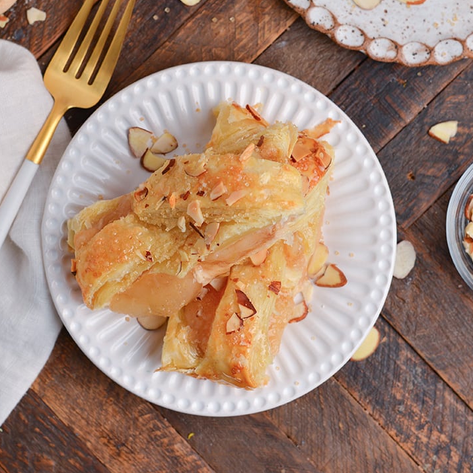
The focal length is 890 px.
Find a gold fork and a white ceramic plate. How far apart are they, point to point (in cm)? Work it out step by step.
Gold fork: pixel (67, 93), depth ≈ 39.3 cm
White ceramic plate: pixel (192, 131), depth ≈ 39.5 cm
Gap across the image ≈ 5.7 cm
Depth gap = 39.5 − 39.3 = 0.2 cm
Straight-line distance = √(gap across the image² + depth gap²) = √(5.7² + 0.2²) = 5.7 cm
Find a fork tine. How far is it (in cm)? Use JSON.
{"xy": [74, 31], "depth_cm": 39.5}
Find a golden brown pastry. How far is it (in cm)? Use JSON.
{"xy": [213, 245], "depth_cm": 34.1}
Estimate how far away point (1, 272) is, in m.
0.403
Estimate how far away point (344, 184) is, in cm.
39.1
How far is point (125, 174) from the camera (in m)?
0.393
